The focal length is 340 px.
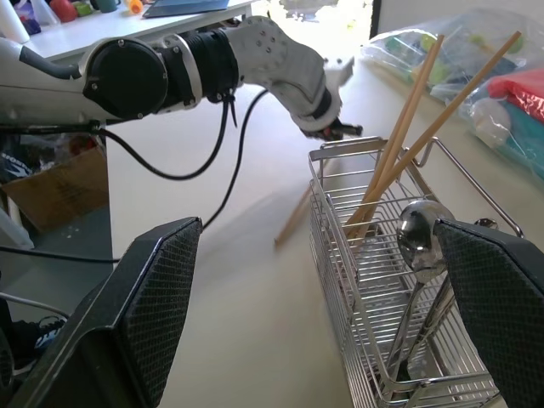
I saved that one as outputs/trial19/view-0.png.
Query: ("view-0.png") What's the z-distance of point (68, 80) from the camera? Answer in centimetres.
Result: 26.2 centimeters
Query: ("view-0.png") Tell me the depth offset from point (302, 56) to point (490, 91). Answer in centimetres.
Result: 13.9 centimeters
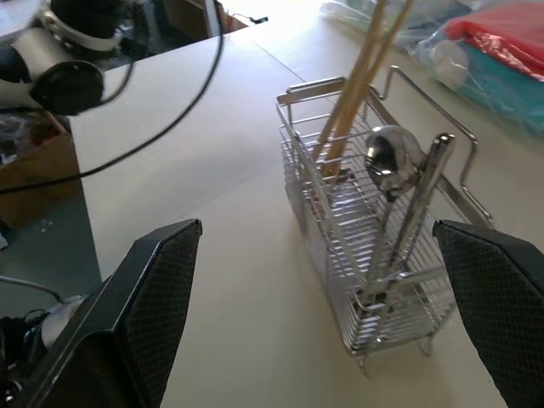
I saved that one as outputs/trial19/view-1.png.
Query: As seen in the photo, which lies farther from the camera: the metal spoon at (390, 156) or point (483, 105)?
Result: point (483, 105)
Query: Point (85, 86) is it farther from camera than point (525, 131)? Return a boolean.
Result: false
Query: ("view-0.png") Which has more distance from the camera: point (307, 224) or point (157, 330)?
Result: point (307, 224)
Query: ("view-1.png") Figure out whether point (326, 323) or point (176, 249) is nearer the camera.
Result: point (176, 249)
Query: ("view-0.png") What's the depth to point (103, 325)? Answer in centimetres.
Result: 5.6 centimeters
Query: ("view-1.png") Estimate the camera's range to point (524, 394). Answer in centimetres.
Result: 6.6 centimeters
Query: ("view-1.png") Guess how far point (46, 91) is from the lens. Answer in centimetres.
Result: 27.8 centimeters
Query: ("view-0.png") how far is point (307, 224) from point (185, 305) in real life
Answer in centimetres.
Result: 34.9 centimeters
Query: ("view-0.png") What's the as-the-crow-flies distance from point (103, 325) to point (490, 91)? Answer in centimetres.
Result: 58.2 centimeters
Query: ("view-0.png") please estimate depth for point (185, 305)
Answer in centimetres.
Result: 8.6 centimeters
